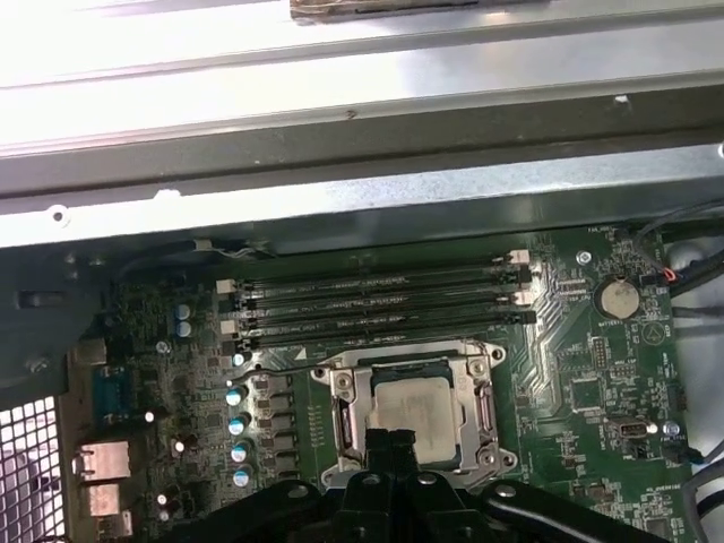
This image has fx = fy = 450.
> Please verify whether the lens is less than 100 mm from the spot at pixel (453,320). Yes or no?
no
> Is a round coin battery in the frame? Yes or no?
yes
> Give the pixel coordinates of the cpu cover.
(485,411)
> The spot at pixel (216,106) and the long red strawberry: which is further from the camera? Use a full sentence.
I'd need a view that shows the long red strawberry, and this one doesn't.
